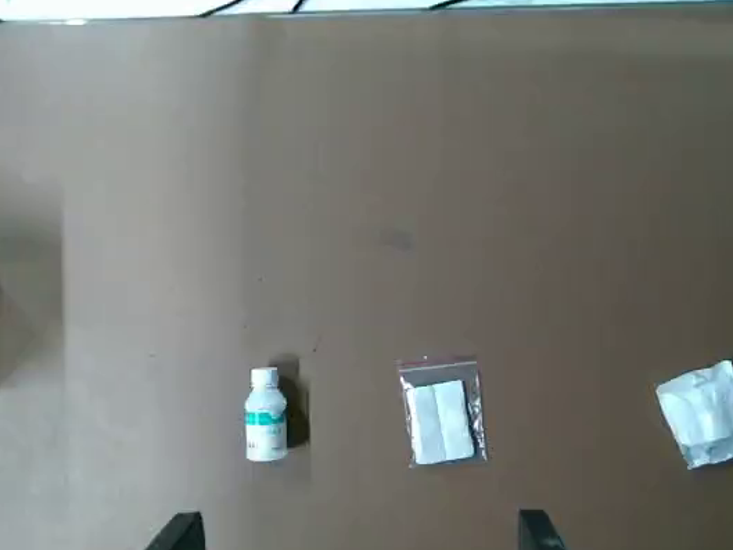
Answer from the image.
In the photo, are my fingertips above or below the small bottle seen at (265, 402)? In the photo, the fingertips are below the small bottle seen at (265, 402).
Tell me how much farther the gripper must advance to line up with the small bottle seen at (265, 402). In the gripper's forward direction, the gap from the tips to the small bottle seen at (265, 402) measures 42 centimetres.
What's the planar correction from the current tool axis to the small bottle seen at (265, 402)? In the gripper frame, pointing the fingers straight at the small bottle seen at (265, 402) calls for a shift of 13 centimetres left and 8 centimetres down.
